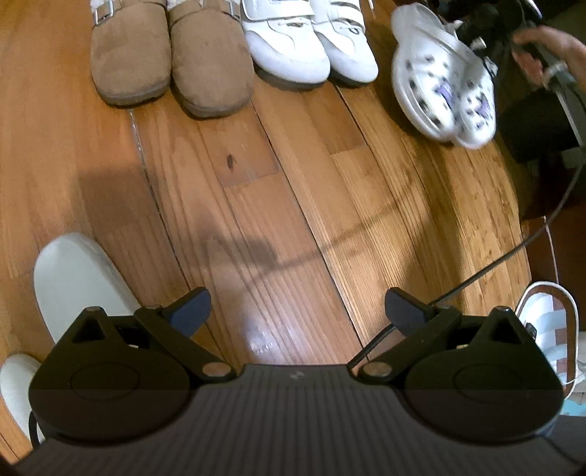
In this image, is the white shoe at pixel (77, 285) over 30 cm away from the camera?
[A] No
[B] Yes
[A]
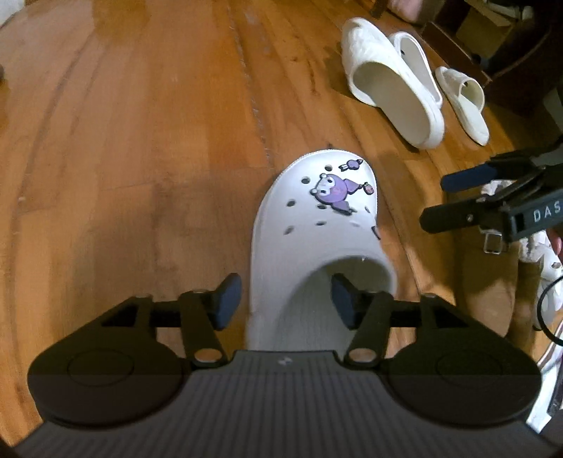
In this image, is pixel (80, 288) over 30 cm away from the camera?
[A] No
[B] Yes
[A]
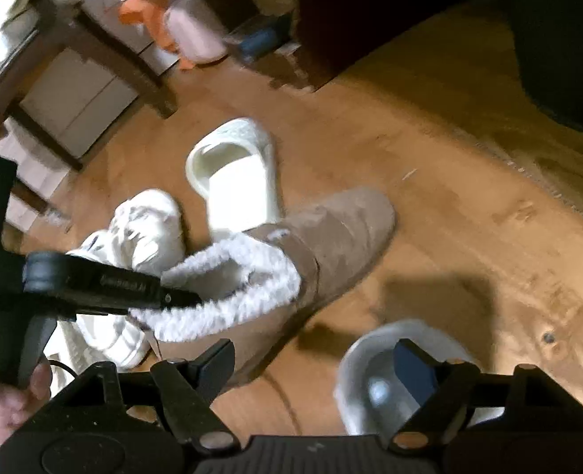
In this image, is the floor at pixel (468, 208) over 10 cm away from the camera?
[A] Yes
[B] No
[A]
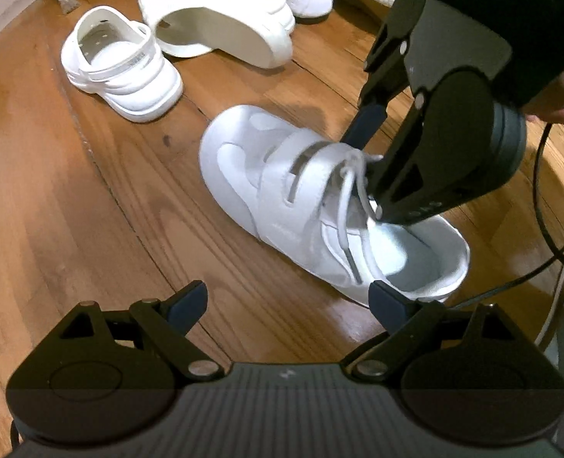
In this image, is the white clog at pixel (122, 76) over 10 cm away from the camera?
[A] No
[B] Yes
[B]
